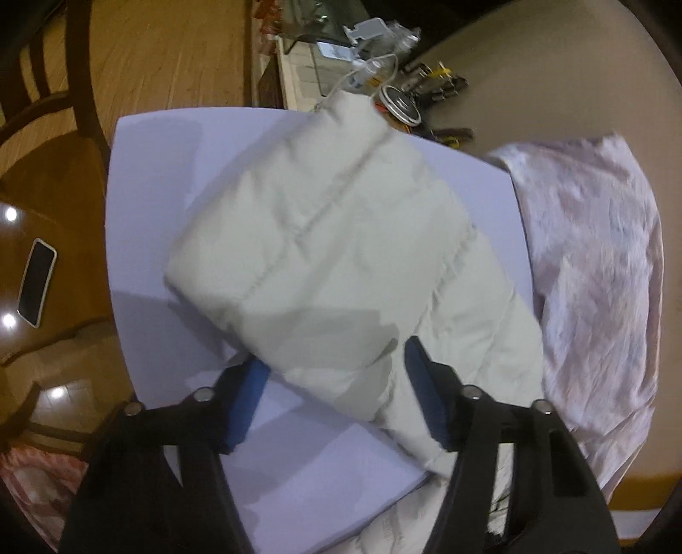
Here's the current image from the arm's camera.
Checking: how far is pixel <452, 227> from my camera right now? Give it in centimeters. 15.7 cm
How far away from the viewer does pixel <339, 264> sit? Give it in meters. 0.112 m
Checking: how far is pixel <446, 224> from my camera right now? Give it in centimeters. 15.2 cm
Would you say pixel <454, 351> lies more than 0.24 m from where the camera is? No
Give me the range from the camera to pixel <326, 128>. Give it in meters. 0.100 m
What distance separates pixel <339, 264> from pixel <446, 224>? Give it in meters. 0.082 m
